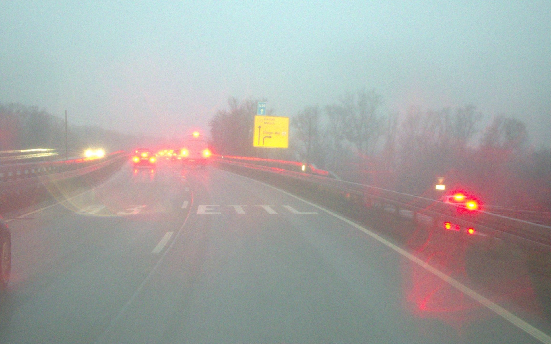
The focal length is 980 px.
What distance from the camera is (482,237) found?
16.6 m

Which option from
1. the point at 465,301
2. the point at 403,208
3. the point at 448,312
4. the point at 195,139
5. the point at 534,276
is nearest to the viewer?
the point at 448,312

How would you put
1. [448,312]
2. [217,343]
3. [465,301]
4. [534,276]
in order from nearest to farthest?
1. [217,343]
2. [448,312]
3. [465,301]
4. [534,276]

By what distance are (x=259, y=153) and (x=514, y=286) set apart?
58581mm

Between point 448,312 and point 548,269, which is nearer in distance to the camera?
point 448,312

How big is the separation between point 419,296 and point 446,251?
4.20m

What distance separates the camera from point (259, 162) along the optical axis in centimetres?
6947

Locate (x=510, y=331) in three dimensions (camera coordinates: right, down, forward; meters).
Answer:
(2.16, 1.48, 8.95)

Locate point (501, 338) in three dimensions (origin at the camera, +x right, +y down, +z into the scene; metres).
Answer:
(1.96, 1.45, 8.46)

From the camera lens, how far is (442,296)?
1036 cm

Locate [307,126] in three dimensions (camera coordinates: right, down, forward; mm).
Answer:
(2416, -2945, 69421)

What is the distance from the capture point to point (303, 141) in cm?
6947

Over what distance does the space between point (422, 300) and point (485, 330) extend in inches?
65.4

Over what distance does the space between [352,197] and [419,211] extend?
8355 mm

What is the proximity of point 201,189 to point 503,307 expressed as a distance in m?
59.9

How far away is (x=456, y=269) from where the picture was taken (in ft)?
42.3

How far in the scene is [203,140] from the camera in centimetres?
6929

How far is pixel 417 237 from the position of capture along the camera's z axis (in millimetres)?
17529

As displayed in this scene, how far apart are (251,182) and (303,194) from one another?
376 centimetres

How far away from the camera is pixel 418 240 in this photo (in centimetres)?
1662

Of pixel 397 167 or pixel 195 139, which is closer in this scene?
pixel 195 139

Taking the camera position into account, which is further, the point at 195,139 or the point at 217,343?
the point at 195,139

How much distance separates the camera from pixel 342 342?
7845mm
